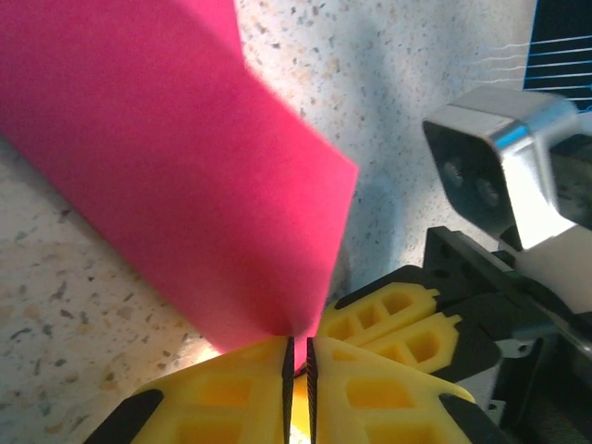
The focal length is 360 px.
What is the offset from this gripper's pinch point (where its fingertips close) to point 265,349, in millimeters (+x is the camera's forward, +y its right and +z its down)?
(-13, -8, -6)

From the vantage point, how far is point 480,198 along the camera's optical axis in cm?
11.7

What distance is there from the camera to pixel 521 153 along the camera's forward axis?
0.091 metres

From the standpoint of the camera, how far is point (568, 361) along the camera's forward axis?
110mm

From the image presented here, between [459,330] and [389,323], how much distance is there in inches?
0.91

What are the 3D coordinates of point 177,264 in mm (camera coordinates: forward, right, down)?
(72, -24, 9)

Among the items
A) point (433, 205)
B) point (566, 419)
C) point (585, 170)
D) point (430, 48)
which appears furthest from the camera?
point (433, 205)

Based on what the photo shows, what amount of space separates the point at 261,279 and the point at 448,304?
8.1cm

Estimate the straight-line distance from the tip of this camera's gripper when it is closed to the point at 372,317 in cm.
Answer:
5.4

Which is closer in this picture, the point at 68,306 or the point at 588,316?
the point at 68,306

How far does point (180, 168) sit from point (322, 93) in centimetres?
7.6

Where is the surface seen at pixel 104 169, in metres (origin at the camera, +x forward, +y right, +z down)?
(0.060, -0.032, -0.009)

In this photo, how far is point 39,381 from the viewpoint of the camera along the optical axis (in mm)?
67

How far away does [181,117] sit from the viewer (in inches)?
2.50

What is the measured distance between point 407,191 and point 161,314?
0.523 feet

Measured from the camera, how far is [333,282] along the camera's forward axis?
0.501ft

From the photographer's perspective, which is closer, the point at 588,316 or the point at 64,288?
the point at 64,288

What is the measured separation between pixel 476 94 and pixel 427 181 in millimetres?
122

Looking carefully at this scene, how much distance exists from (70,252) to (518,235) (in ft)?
0.389

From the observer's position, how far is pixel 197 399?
0.216 ft

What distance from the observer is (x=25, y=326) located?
2.50 inches

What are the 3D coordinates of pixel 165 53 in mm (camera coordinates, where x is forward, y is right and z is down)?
(61, -22, -29)

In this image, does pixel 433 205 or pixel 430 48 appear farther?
pixel 433 205

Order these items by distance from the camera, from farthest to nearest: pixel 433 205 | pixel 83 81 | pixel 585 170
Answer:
pixel 433 205 > pixel 585 170 > pixel 83 81

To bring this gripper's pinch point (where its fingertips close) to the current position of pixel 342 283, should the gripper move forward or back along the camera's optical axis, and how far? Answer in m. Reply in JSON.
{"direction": "forward", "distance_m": 0.066}

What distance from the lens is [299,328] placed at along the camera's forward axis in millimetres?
91

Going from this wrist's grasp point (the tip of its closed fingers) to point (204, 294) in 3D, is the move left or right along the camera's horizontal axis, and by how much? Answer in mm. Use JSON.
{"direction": "left", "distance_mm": 21}
